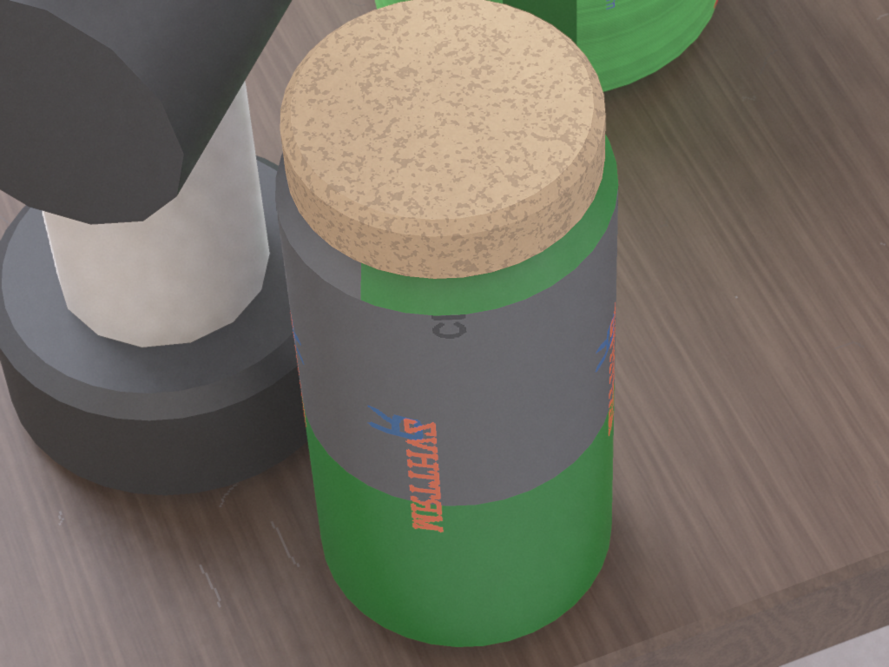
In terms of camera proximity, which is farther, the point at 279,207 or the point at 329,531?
the point at 329,531

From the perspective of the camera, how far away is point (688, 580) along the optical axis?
0.551 metres

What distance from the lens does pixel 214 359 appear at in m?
0.548

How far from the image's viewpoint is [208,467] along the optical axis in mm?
559

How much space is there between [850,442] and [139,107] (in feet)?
0.608

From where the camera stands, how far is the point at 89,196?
499mm

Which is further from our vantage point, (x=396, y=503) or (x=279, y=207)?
(x=396, y=503)

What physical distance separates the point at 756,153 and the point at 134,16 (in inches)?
8.02

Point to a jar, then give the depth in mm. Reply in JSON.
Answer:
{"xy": [453, 313], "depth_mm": 452}

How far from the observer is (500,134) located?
450mm

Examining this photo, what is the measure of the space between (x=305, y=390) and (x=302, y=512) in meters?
0.070

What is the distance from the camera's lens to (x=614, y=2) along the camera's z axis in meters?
0.608

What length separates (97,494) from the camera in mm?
571

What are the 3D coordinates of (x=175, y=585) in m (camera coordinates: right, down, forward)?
(-0.057, 0.053, 0.556)

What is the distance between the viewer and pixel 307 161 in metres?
0.448

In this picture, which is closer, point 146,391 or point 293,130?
point 293,130

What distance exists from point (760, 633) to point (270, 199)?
0.141m

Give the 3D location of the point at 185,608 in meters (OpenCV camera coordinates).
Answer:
(-0.054, 0.057, 0.552)
